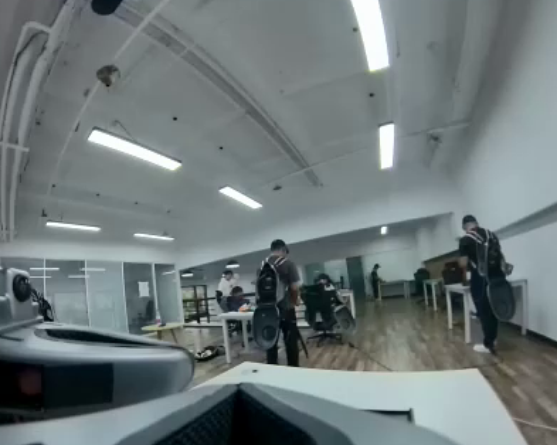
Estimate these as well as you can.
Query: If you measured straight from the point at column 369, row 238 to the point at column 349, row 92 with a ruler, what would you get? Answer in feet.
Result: 12.0
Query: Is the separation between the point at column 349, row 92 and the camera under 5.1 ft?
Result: No
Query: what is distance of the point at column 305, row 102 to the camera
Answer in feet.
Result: 9.6
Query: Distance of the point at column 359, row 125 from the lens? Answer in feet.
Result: 11.2
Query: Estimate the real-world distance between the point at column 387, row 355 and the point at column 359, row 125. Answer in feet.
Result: 10.9
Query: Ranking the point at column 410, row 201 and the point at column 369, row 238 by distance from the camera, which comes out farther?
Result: point at column 369, row 238
